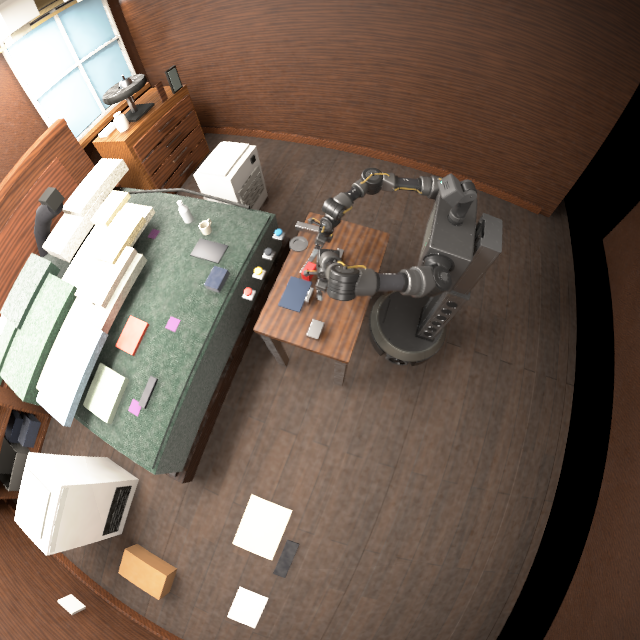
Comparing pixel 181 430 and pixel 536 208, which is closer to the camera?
pixel 181 430

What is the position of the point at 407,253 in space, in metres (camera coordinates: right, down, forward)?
(0.743, -0.565, 2.582)

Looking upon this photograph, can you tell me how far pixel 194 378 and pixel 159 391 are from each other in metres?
0.23

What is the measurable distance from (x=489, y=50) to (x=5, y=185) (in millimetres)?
3948

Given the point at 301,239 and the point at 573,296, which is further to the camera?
the point at 573,296

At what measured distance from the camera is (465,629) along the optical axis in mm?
1395

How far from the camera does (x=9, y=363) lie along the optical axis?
1.45 meters

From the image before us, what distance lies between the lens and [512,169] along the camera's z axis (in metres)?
2.47

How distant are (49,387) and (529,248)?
13.315ft

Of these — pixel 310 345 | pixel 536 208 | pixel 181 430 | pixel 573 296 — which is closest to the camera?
pixel 310 345

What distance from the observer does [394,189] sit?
1311mm

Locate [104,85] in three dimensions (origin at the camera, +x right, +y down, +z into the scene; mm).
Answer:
(-2288, -2490, 2145)

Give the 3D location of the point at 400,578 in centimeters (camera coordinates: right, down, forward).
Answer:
(56.1, 180.0, 164.0)

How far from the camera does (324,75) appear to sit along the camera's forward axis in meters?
2.32

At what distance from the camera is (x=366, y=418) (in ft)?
6.88

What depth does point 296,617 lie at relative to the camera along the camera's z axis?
1541 mm

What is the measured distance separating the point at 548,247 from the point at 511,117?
1358mm

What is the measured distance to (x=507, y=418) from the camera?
2032 millimetres

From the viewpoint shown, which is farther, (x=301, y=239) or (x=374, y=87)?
(x=374, y=87)

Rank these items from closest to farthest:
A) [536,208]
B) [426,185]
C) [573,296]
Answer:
[426,185] → [573,296] → [536,208]

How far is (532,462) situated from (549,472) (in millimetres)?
211

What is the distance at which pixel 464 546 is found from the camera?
1.70 meters

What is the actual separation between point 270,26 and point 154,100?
1312 millimetres
